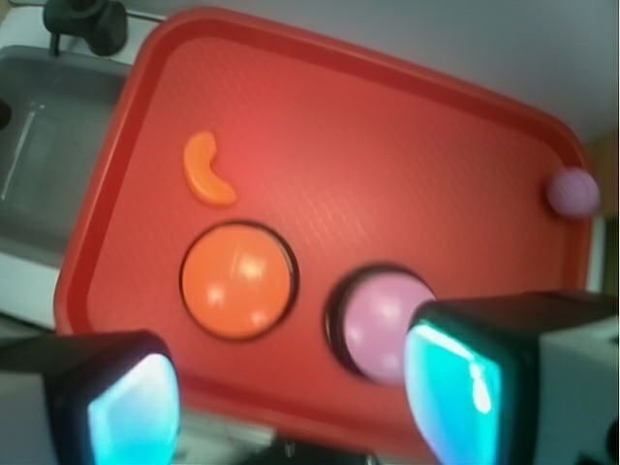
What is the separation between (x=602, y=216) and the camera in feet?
0.845

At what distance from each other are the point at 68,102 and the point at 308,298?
26.4 cm

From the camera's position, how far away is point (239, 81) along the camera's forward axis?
25.9 cm

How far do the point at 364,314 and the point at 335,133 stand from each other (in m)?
0.145

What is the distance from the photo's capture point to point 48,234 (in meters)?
0.245

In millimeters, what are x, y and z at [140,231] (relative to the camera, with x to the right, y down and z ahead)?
(-115, -5, 238)

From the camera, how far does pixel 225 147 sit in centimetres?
25.1

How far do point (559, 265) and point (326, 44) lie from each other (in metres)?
0.276

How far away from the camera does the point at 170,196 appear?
24.3 cm

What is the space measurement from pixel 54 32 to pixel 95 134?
88 mm

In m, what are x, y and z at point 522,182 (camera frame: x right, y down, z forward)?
(0.201, -0.048, 0.270)

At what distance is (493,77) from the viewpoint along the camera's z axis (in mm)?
255

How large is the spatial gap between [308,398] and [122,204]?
0.662 feet

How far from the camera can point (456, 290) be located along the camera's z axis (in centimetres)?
25.3

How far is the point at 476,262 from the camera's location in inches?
10.13

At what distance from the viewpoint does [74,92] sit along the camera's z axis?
0.261 m

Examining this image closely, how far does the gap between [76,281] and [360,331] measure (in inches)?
7.98

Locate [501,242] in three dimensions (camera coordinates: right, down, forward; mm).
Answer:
(174, 5, 262)
